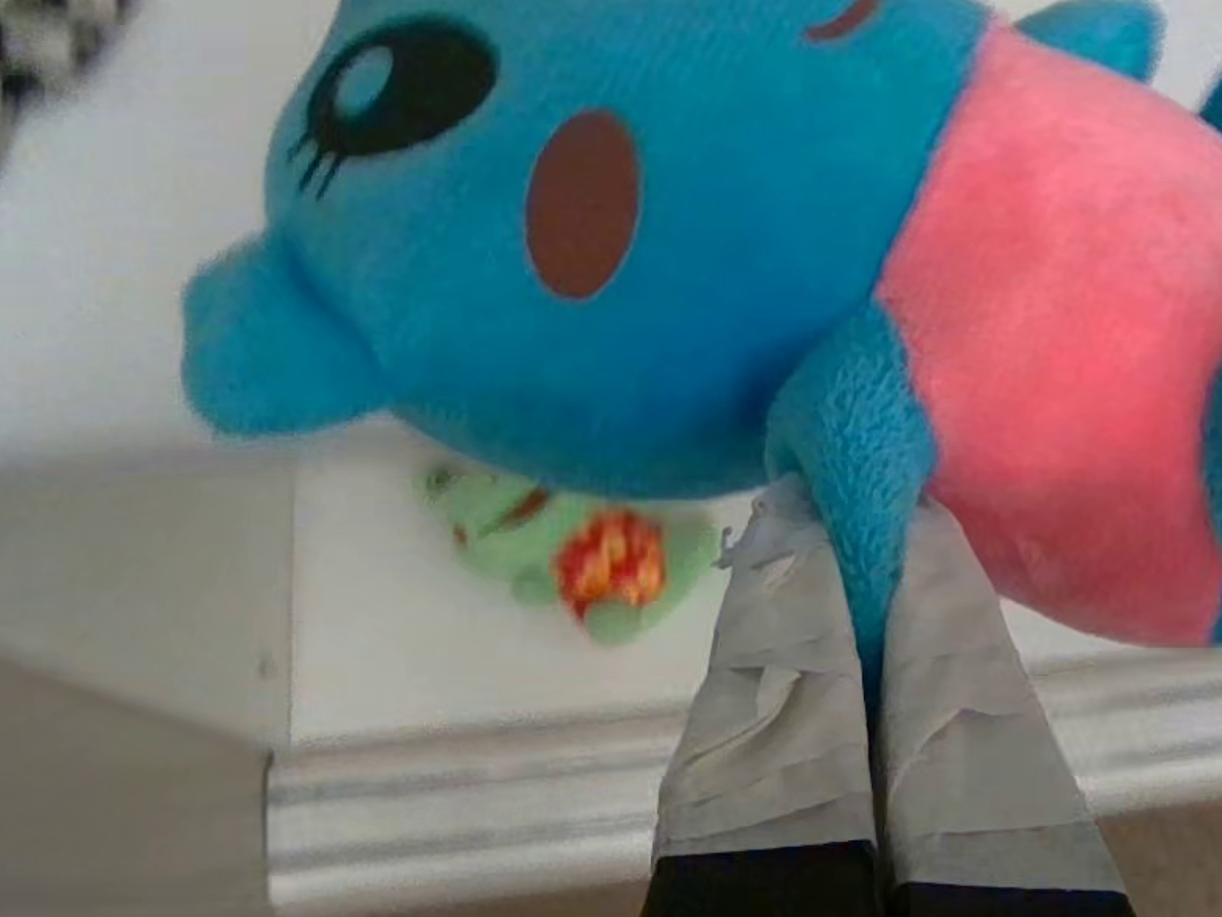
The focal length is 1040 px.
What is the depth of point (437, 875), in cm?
67.3
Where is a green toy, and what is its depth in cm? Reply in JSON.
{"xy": [598, 556], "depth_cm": 67.4}
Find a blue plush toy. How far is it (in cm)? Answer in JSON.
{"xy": [723, 230], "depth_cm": 11.6}
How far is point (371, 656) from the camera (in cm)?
70.3
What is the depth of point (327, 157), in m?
0.124
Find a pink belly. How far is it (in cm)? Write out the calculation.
Position in the image: (1105, 243)
Endpoints: (885, 274), (1209, 383)
Size in the image = sqrt((1209 - 885)^2 + (383 - 274)^2) = 342 px
True size: about 3.7 cm
Distance from the camera = focal length * true size / size in the image = 1040 * 3.7 / 342 = 11.3 cm
